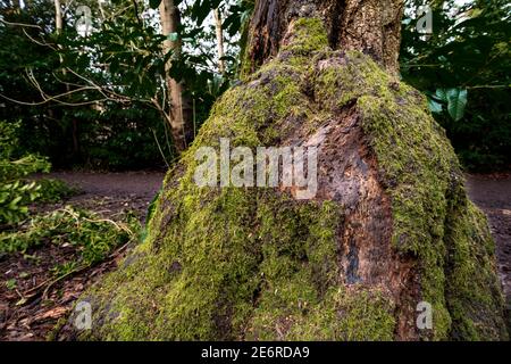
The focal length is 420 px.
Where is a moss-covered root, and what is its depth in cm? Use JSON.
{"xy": [302, 241], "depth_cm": 127.0}
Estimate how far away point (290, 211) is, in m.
1.285
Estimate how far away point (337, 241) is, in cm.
120.4
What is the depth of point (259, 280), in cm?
127.7
